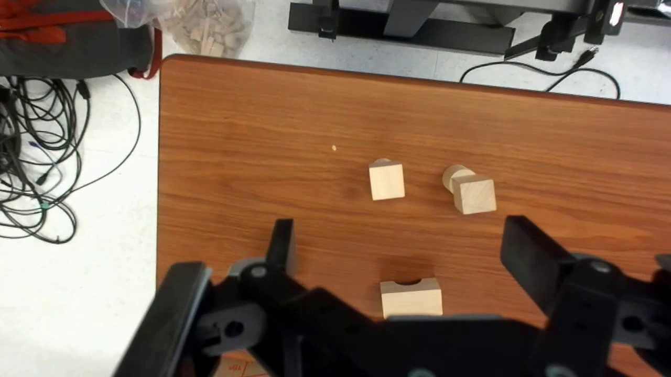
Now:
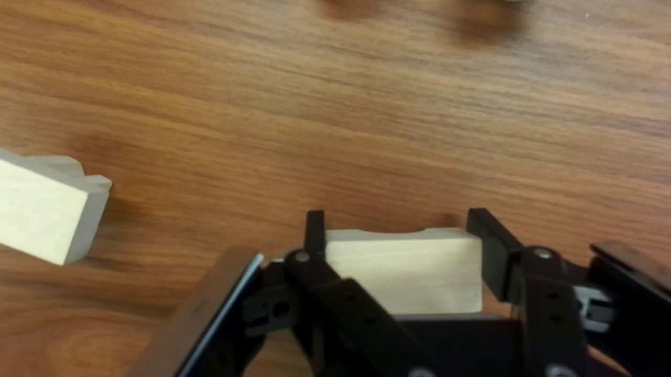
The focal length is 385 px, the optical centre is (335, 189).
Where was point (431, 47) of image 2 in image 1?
[425, 213]
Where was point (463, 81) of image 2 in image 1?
[439, 225]
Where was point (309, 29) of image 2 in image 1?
[371, 209]
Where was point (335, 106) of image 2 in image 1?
[384, 238]
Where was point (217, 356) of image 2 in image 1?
on the gripper
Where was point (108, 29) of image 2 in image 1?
[287, 214]
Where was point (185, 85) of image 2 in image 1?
[320, 234]
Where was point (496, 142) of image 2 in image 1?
[455, 249]
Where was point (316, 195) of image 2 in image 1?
[379, 274]
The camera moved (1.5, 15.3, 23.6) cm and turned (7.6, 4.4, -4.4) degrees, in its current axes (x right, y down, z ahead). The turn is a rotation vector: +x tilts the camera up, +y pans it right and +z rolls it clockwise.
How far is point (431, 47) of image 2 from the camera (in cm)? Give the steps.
Match in image 1: (425, 213)
Lens distortion: small
With the camera's turn undone = (425, 213) rotated by (-7.6, -4.4, 4.4) degrees = (392, 270)
Shift in y = 270 − 47 = 223 px
Pixels from centre = 270 − 189 = 81 px
Depth = (focal length × move down − pixels from centre × move ahead) / shift = (385 × 15.3 − 81 × 23.6) / 223 = (5890.5 − 1911.6) / 223 = 3978.9 / 223 = 17.8 cm
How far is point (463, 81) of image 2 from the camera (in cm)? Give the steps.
Match in image 1: (439, 225)
Lens distortion: small
With the camera's turn undone = (439, 225) rotated by (-7.6, -4.4, 4.4) degrees = (405, 283)
Shift in y = 283 − 81 = 202 px
Pixels from centre = 283 − 189 = 94 px
Depth = (focal length × move down − pixels from centre × move ahead) / shift = (385 × 15.3 − 94 × 23.6) / 202 = (5890.5 − 2218.4) / 202 = 3672.1 / 202 = 18.2 cm
